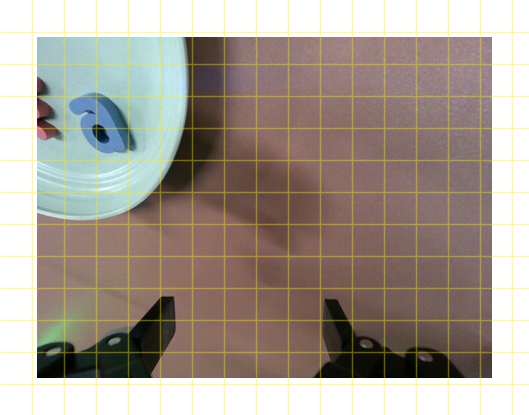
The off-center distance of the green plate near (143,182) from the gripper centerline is 62 mm left.
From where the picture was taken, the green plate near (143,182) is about 162 mm away.
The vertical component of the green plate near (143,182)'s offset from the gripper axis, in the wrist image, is 79 mm up.
